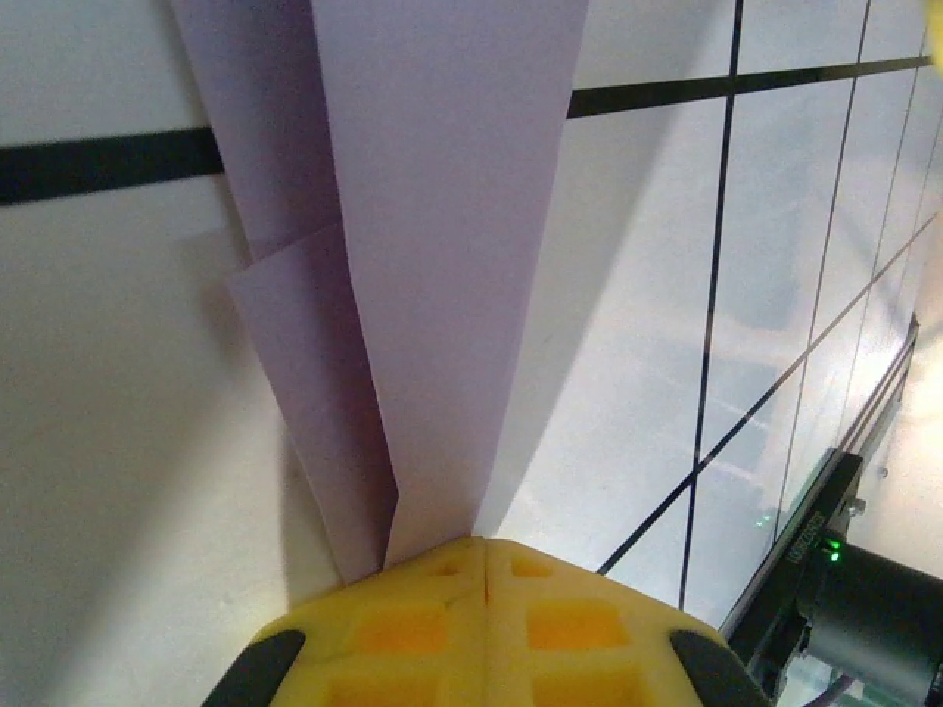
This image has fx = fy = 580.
Operator: does the gripper's pointing line pass within 0.05 m of the paper @ (447, 95)
(yes/no)
Robot: no
Operator: What's the z-distance of the paper @ (447, 95) from the camera? Use a full sentence.
Robot: Looking through the camera, the paper @ (447, 95) is about 0.066 m away.
